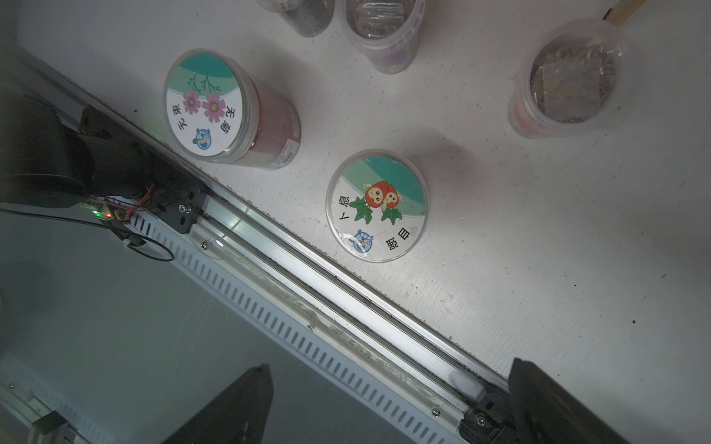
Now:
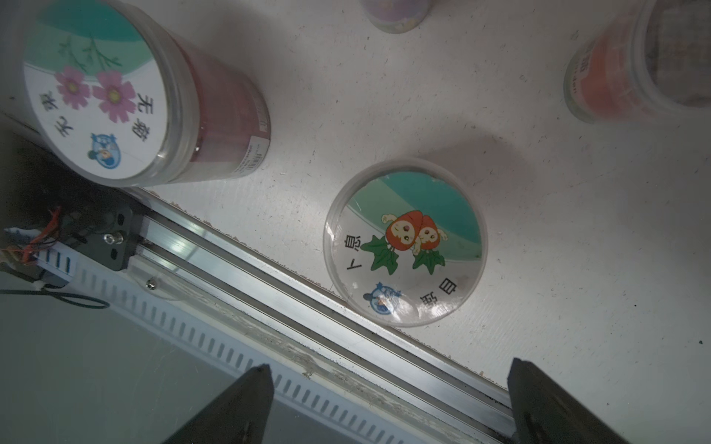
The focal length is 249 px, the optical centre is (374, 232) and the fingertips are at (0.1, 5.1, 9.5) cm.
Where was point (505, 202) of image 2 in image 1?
[467, 195]
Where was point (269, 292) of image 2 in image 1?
[288, 257]
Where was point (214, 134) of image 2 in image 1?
[265, 134]
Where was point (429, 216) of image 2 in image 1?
[392, 185]
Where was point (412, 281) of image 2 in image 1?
[381, 229]
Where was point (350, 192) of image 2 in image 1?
[344, 168]
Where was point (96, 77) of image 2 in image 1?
[205, 97]
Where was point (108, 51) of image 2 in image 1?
[214, 82]
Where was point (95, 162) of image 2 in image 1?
[195, 146]
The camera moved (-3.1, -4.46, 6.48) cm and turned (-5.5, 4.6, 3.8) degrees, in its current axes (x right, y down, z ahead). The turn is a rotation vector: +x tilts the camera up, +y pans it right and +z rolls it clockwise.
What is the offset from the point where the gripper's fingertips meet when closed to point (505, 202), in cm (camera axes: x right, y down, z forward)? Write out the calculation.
Same point in image 1: (467, 195)
Lens distortion: small
Corrected for the turn = (467, 195) rotated by (5.5, -4.6, -3.8) degrees = (443, 166)
Shift in x = 443 - 505 = -62 px
Pixels from centre = 443 - 374 = 69 px
Depth = (focal length * move right - pixels from centre * move ahead) / shift = (249 * (-3.1) - 69 * 6.48) / (-62) = (-771.9 - 447.12) / (-62) = -1219.02 / (-62) = 19.7 cm
Right of the camera: about 10.2 cm
Down from the camera: about -2.3 cm
From the fingertips = (right, down, depth) - fingertips = (10.2, -2.3, 19.7) - (0.1, 5.1, 9.5) = (10.1, -7.4, 10.2) cm
Between the fingers? no
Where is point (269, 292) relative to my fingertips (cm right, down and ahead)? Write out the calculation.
Same point in image 1: (288, 257)
Lens distortion: small
Corrected for the turn = (288, 257) rotated by (5.5, -4.6, -3.8) degrees = (267, 240)
Shift in y = 240 - 292 = -52 px
Pixels from centre = 240 - 232 = 8 px
Depth = (focal length * move down - pixels from centre * move ahead) / shift = (249 * (-4.46) - 8 * 6.48) / (-52) = (-1110.54 - 51.84) / (-52) = -1162.38 / (-52) = 22.4 cm
Right of the camera: about -9.5 cm
Down from the camera: about 5.1 cm
From the fingertips = (right, down, depth) - fingertips = (-9.5, 5.1, 22.4) - (0.1, 5.1, 9.5) = (-9.6, 0.0, 12.9) cm
Between the fingers? no
